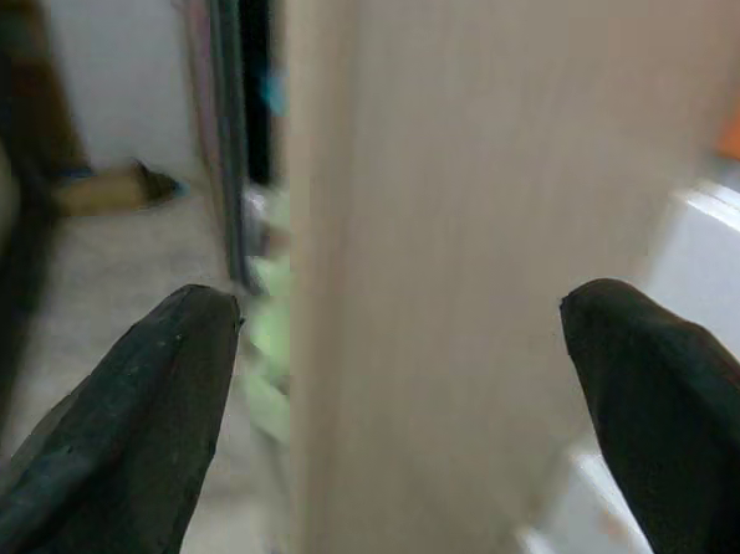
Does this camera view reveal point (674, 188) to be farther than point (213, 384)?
Yes

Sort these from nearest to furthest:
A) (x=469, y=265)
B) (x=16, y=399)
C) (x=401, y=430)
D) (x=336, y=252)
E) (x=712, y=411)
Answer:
(x=712, y=411)
(x=336, y=252)
(x=469, y=265)
(x=401, y=430)
(x=16, y=399)

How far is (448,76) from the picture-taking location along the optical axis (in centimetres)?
21.0

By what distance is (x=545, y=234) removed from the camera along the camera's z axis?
0.285 meters

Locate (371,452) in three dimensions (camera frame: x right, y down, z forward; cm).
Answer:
(0.1, 12.2, 35.1)

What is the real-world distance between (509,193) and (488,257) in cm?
4.0

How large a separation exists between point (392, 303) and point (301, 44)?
0.141 m

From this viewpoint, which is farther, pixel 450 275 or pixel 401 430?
pixel 401 430

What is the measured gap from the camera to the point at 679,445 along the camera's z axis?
0.067 metres

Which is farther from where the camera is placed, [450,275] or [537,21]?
[450,275]

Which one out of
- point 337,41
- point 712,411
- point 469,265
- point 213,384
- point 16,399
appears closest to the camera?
point 712,411

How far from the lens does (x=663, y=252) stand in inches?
12.63

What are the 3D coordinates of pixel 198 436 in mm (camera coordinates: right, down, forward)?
(-27, 25, 79)

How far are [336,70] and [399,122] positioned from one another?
36 mm

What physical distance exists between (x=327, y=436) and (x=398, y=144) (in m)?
0.195

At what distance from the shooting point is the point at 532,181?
0.853ft

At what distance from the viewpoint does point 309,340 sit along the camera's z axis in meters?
0.268

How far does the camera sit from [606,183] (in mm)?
277

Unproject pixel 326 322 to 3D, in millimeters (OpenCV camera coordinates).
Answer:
(-23, 24, 264)

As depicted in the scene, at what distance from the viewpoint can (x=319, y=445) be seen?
0.326 metres

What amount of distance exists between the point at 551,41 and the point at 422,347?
176mm

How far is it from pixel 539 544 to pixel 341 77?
0.507m

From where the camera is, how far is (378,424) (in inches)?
13.19
